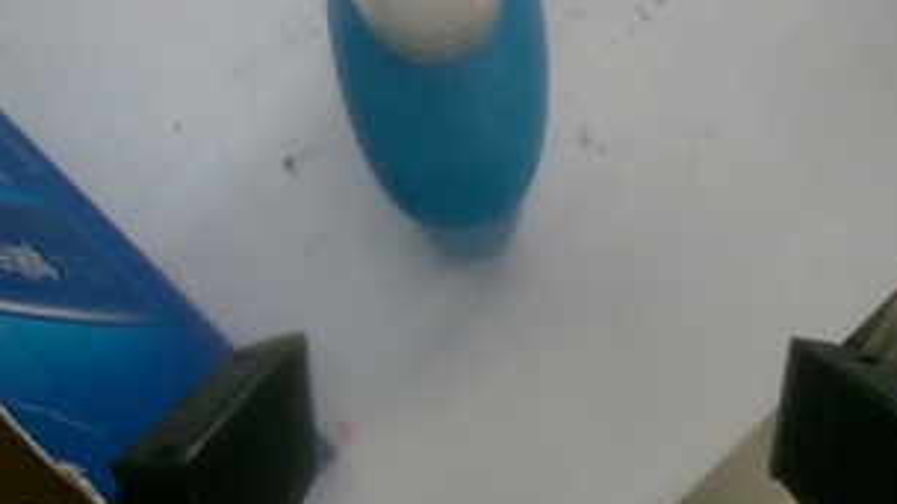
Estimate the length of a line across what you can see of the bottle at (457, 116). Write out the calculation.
Actual size ≈ 4.8 cm
Edge pixels: (349, 116), (544, 116)
Size in pixels = 544 - 349 = 195 px
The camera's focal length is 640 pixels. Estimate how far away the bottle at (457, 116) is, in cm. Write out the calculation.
Depth = focal length · actual size / size in pixels = 640 · 4.8 / 195 = 15.8 cm
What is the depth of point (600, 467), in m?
0.32
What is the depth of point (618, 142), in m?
0.31
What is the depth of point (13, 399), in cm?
16.6
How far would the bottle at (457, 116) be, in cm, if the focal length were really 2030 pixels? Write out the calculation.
Depth = focal length · actual size / size in pixels = 2030 · 4.8 / 195 = 50.0 cm
